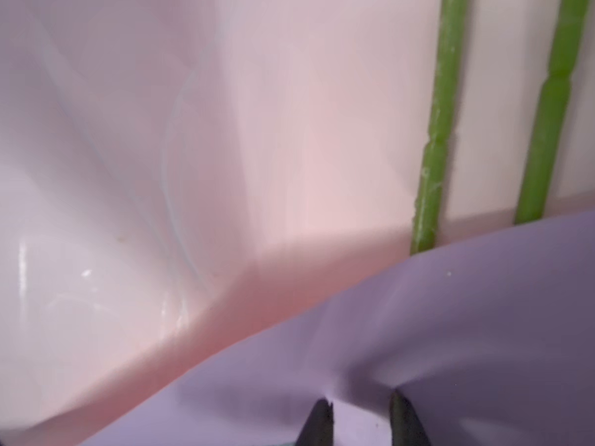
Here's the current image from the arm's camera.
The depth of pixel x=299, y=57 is 7.3 centimeters.
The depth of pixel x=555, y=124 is 5.2 centimeters.
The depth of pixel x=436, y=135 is 6.4 centimeters.
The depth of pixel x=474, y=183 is 6.4 centimeters.
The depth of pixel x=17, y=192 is 8.2 centimeters.
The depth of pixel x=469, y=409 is 7.5 centimeters.
